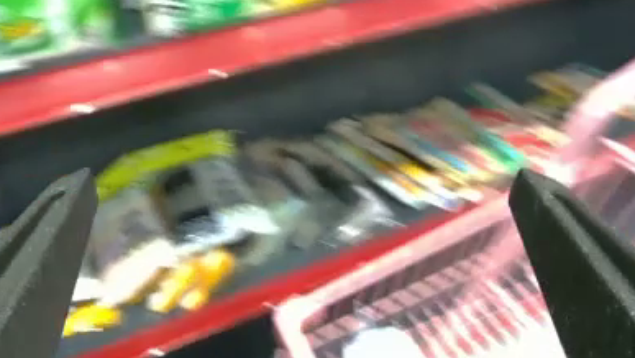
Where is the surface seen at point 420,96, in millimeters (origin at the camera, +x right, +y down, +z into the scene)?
(196, -162, 1104)

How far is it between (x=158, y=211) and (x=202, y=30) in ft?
1.22

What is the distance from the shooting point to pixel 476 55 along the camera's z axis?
111.0 centimetres

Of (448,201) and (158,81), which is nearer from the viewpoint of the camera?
(158,81)

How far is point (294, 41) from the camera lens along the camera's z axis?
554mm

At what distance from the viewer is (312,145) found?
98.3 centimetres

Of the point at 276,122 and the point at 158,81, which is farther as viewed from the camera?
the point at 276,122

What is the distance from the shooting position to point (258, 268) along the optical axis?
0.78m

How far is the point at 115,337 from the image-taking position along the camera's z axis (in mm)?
727

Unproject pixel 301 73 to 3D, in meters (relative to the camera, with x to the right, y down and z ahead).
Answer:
(-0.033, -0.179, 0.927)

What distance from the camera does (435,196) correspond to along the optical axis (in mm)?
918

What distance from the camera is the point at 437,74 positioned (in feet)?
3.58

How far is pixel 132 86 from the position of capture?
19.06 inches

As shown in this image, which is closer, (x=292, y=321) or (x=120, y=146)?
(x=292, y=321)

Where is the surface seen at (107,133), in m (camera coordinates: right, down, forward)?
(-0.330, -0.071, 0.814)

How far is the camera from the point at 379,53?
0.98 meters

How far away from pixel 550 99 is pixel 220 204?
73.1cm

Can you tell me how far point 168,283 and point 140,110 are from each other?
10.61 inches

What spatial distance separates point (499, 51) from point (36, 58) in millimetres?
926

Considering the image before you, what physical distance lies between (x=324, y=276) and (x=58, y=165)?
0.45m

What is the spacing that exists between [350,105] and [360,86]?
4.2 cm
